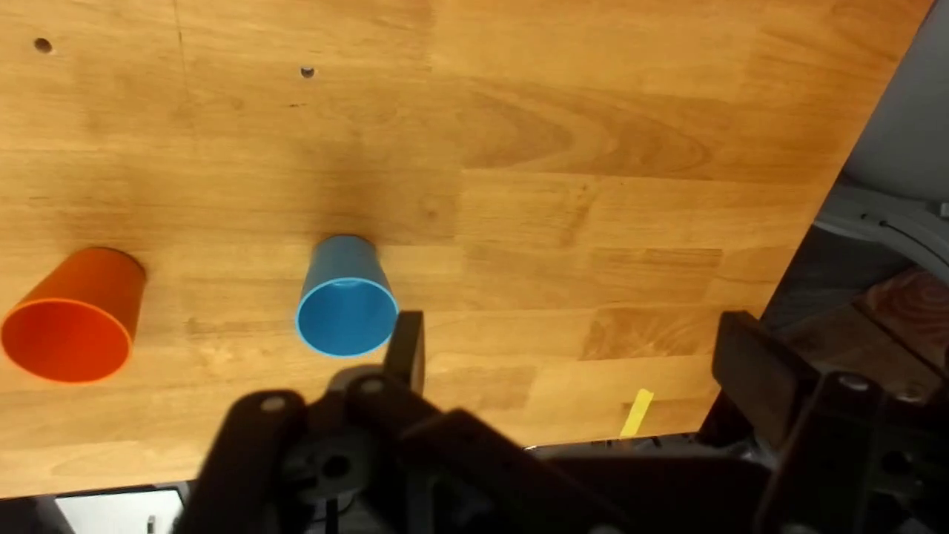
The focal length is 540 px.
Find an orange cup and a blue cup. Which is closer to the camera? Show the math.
Orange cup: at (67, 331), depth ≈ 41.1 cm
Blue cup: at (347, 310), depth ≈ 47.1 cm
Comparison: 41.1 < 47.1
Answer: orange cup
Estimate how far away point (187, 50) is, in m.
0.364
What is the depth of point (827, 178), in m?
0.548
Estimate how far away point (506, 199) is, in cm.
48.1
